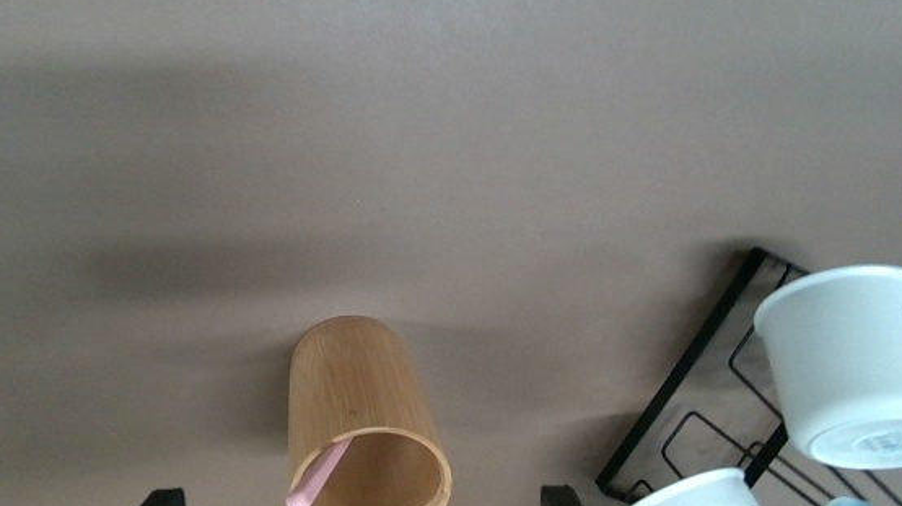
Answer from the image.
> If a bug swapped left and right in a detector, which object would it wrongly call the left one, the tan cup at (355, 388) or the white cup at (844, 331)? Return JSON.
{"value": "the white cup"}
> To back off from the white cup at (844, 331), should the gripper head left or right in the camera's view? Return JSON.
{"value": "left"}
